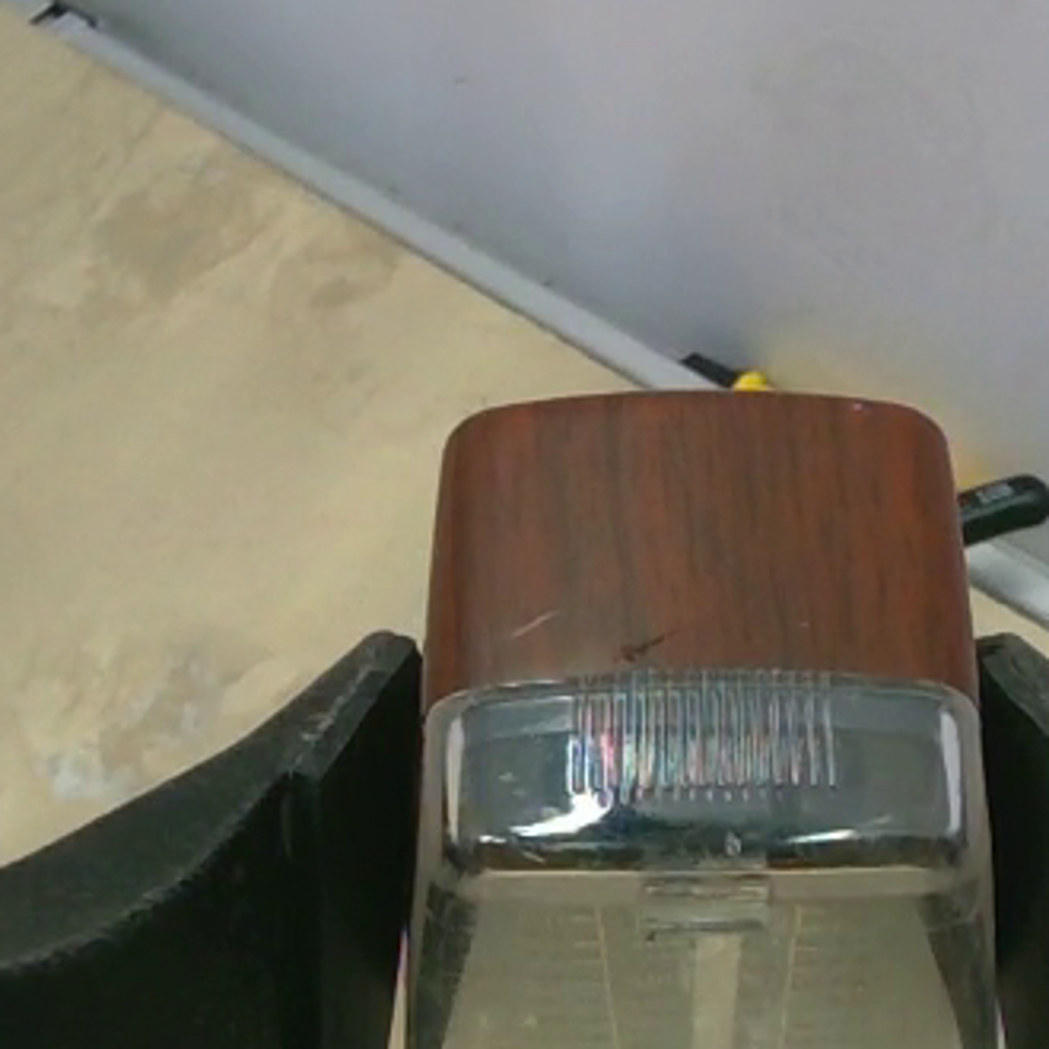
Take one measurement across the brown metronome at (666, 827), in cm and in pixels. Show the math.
Real size ≈ 4.1 cm
Endpoints: (421, 830), (987, 824)
Size in the image = sqrt((987 - 421)^2 + (830 - 824)^2) = 566 px
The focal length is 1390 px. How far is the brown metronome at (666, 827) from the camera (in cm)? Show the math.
Depth = focal length * real size / size in the image = 1390 * 4.1 / 566 = 10.1 cm
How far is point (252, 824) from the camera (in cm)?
9.2
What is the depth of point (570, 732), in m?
0.100
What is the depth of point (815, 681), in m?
0.103
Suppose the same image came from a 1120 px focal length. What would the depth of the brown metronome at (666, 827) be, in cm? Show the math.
Depth = focal length * real size / size in the image = 1120 * 4.1 / 566 = 8.1 cm
